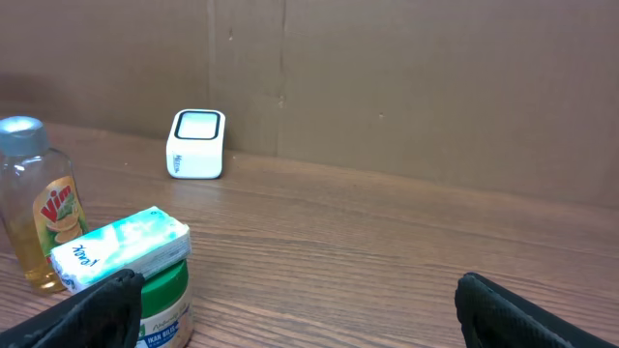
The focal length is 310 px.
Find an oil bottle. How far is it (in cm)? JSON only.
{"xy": [42, 212], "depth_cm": 26.9}
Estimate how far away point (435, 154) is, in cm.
59.1
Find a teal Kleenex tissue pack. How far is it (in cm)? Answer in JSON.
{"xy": [140, 245], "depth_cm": 21.5}
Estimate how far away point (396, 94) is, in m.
0.563
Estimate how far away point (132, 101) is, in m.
0.670
